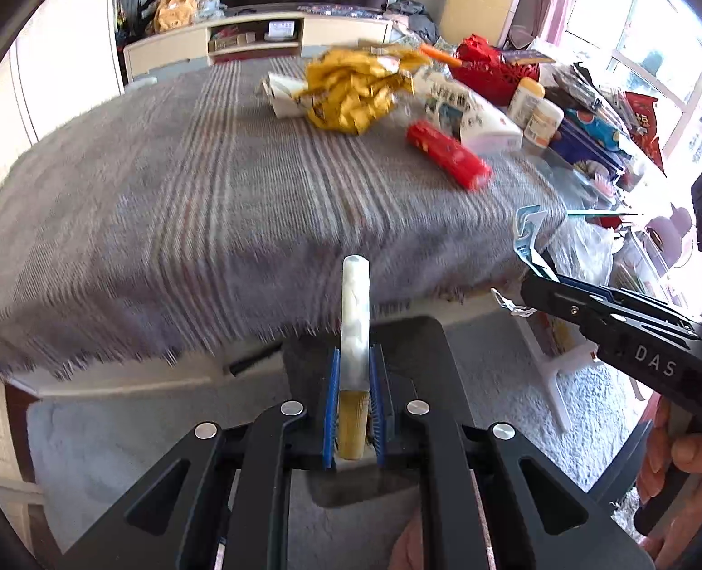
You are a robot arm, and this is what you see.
The estimated depth of the point at <440, 383> from the camera is 29.6 centimetres.
The distance between the camera and the point at <267, 355> comes out to 45.6 centimetres.
The range from the camera to the point at <327, 453> is 6.2 centimetres.
From where the picture was taken, the point at <398, 450> is about 6.2 centimetres away.
Relative to the camera, the point at <304, 92> sits at a depth of 22.0 centimetres.
